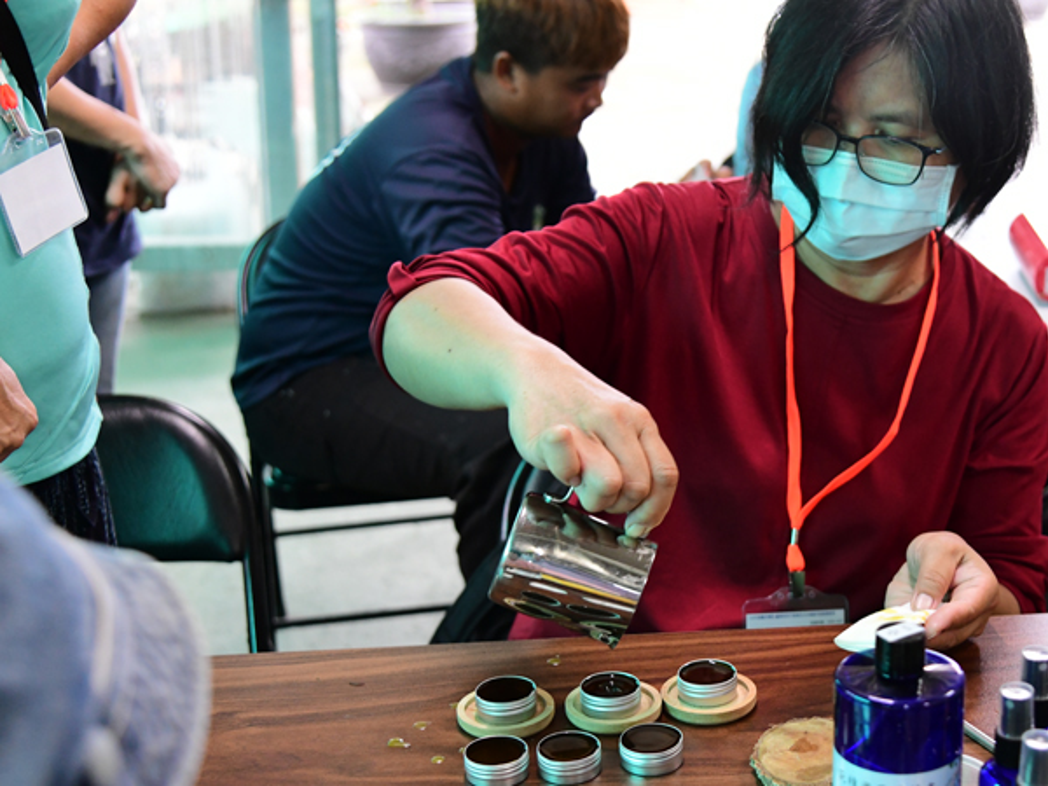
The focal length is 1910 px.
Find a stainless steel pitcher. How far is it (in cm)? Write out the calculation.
Position in the image: (572, 570)
Endpoints: (509, 540), (640, 601)
Apparent span = √((640 - 509)² + (601 - 540)²) = 145 px
True span ≈ 9.9 cm
Depth = focal length · true span / apparent span = 1910 · 9.9 / 145 = 130.4 cm
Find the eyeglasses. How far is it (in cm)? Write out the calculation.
Position in the image: (872, 154)
Endpoints: (800, 140), (949, 163)
Apparent span = √((949 - 800)² + (163 - 140)²) = 151 px
True span ≈ 12.6 cm
Depth = focal length · true span / apparent span = 1910 · 12.6 / 151 = 159.4 cm
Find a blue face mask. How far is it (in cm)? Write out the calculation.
Position in the image: (867, 206)
Endpoints: (774, 199), (949, 206)
Apparent span = √((949 - 774)² + (206 - 199)²) = 175 px
True span ≈ 14.8 cm
Depth = focal length · true span / apparent span = 1910 · 14.8 / 175 = 161.5 cm
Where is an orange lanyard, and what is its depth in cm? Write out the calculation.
Position in the image: (792, 390)
Endpoints: (799, 572), (931, 233)
Apparent span = √((931 - 799)² + (572 - 233)²) = 364 px
True span ≈ 31.8 cm
Depth = focal length · true span / apparent span = 1910 · 31.8 / 364 = 166.9 cm
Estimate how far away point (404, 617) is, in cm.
280.4
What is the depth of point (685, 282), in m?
1.666
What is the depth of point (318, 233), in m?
2.301
